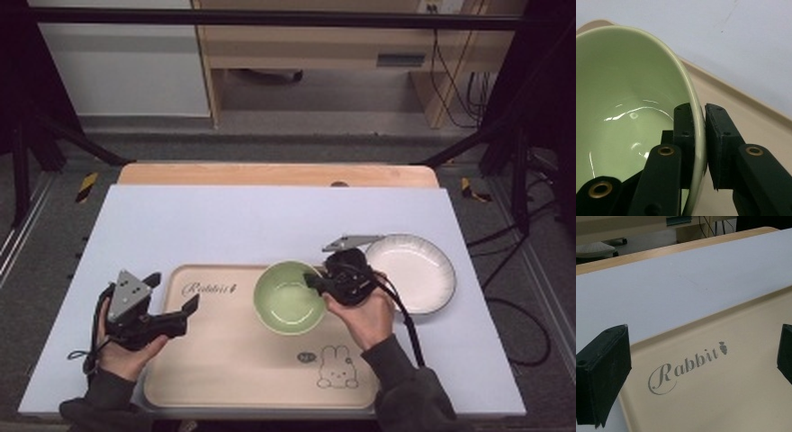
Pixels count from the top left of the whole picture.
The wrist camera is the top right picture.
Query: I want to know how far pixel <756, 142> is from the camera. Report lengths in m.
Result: 0.177 m
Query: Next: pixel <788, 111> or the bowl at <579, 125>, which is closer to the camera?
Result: The bowl at <579, 125>
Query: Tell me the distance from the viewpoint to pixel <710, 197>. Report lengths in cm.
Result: 16.2 cm
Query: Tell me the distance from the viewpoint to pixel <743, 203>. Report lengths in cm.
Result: 6.3 cm
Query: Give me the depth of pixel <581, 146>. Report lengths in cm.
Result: 13.2 cm
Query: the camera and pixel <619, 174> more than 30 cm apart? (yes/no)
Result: No
